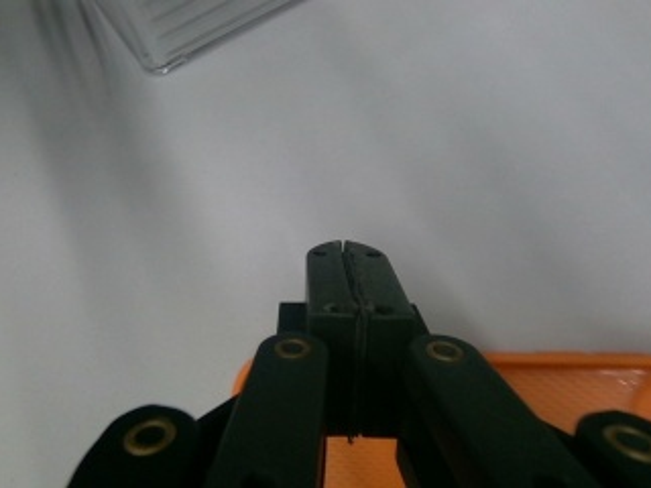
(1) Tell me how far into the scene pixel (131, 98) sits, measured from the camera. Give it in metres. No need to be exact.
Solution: 0.17 m
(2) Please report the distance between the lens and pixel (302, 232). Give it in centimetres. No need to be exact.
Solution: 15 cm
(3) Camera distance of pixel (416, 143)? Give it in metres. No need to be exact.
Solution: 0.16 m
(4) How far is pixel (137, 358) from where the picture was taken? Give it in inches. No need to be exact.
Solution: 5 in
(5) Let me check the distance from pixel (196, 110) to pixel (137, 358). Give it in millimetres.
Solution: 93 mm
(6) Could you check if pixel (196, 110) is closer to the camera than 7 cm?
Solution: no
